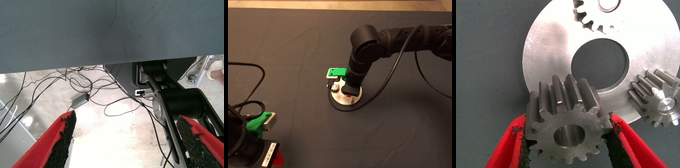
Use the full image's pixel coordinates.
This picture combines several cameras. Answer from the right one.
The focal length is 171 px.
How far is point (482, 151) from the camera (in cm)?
20.0
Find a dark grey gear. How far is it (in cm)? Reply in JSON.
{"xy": [568, 121], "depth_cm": 7.7}
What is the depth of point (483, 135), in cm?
19.1
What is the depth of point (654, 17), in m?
0.131
